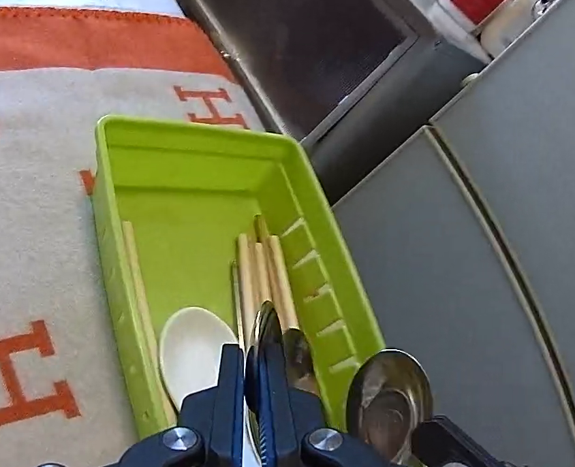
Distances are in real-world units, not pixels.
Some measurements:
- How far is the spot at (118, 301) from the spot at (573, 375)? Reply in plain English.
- A string stretched from the spot at (118, 301) to the spot at (573, 375) would measure 22 inches.
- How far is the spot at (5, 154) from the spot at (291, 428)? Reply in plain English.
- A string stretched from the spot at (5, 154) to the spot at (291, 428) would measure 8 inches.
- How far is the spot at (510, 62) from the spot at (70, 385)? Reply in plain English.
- A string stretched from the spot at (510, 62) to the spot at (70, 385) would measure 22 inches.
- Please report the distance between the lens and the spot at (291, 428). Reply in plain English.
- Relative to the camera, the spot at (291, 428) sits at a depth of 3 inches.
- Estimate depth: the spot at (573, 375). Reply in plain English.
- Looking through the camera, the spot at (573, 375) is about 17 inches away.
